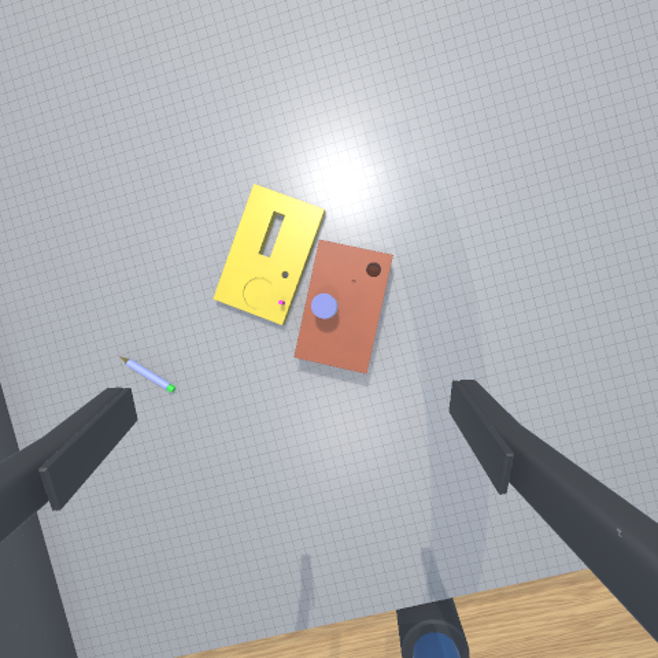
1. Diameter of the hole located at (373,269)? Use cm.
1.9
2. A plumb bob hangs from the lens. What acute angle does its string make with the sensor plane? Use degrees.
85
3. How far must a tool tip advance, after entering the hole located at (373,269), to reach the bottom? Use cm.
3.1
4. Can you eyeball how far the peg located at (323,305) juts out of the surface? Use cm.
3.3
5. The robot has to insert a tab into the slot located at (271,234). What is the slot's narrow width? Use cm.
1.7
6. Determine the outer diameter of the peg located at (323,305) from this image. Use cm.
2.9
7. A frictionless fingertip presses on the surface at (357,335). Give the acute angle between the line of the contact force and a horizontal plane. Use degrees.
90
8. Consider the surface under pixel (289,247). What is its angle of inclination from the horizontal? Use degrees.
0
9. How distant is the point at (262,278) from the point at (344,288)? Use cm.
11.6
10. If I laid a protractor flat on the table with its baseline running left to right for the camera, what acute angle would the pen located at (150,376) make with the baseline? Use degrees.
31
